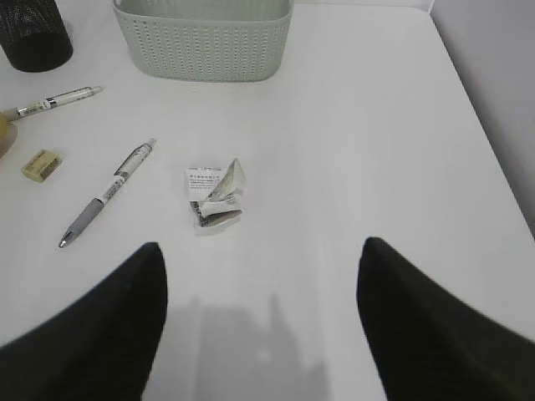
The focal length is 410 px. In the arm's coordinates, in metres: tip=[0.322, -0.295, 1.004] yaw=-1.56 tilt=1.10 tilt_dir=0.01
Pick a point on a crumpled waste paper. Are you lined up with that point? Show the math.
Crumpled waste paper: pixel (213, 198)
Where the gripper would land if it went straight down: below the image
Gap right in the image ≈ -0.043 m
Gap up in the image ≈ 0.180 m
Image right, in the arm's axes = (cos(yaw), sin(yaw)) = (cos(-1.56), sin(-1.56)) = (0.011, -1.000)
Image up, in the arm's axes = (-sin(yaw), cos(yaw)) = (1.000, 0.011)
Move = gap right · image right + gap up · image up = -0.043 · (0.011, -1.000) + 0.180 · (1.000, 0.011) = (0.180, 0.045) m
Target = tip + move = (0.322, -0.295) + (0.180, 0.045) = (0.502, -0.250) m
Length of the move = √(0.180² + 0.045²) = 0.186 m
Lined up (within 0.02 m)? 0.186 ≥ 0.02, so no
